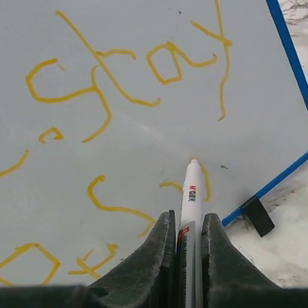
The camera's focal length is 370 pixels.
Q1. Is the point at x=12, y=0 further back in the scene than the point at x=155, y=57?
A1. no

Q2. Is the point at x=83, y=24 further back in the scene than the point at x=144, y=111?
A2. no

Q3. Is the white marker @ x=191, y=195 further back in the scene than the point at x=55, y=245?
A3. no

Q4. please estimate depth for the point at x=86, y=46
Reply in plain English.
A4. The camera sees the point at x=86, y=46 at a depth of 17.1 centimetres.

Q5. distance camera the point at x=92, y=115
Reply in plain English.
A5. Measured from the camera, the point at x=92, y=115 is 18.6 centimetres away.

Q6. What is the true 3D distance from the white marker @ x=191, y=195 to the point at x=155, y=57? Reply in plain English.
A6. The distance from the white marker @ x=191, y=195 to the point at x=155, y=57 is 6.9 centimetres.

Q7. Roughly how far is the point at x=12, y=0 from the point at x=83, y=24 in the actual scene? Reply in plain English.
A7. The straight-line distance between the point at x=12, y=0 and the point at x=83, y=24 is 2.7 centimetres.

